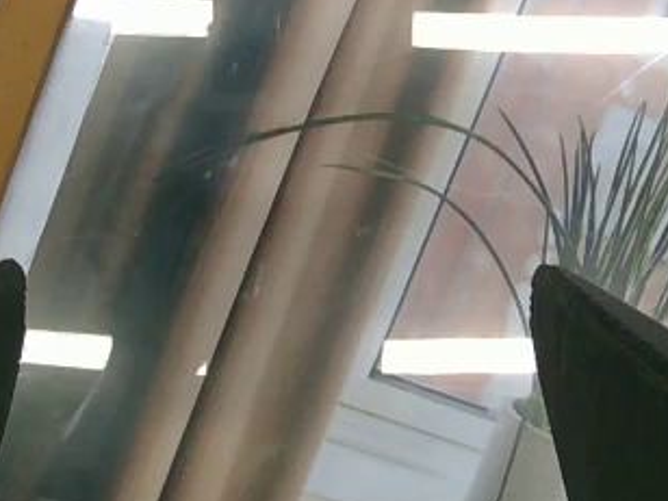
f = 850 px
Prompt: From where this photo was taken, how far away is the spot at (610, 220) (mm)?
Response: Its depth is about 289 mm.

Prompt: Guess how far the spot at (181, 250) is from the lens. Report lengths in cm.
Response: 27.3 cm.

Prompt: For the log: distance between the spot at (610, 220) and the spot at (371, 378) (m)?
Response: Somewhere around 0.097 m.

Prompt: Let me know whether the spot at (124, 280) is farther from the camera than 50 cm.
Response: No

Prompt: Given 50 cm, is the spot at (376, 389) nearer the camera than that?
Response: Yes

